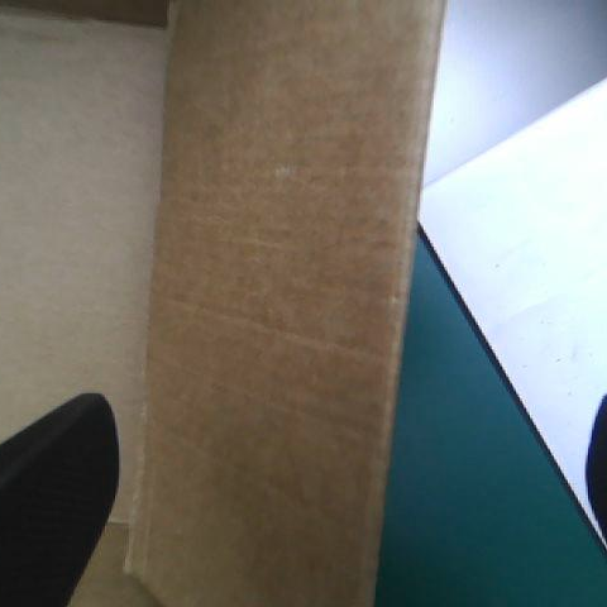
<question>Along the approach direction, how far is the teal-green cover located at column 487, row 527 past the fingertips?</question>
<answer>0.094 m.</answer>
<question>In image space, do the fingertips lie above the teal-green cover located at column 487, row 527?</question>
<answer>Yes.</answer>
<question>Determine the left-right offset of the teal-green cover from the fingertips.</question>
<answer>Right: 0.055 m.</answer>
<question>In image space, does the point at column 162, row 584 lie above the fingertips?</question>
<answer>No.</answer>
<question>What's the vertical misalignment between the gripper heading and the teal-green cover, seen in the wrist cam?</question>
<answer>Down: 0.108 m.</answer>
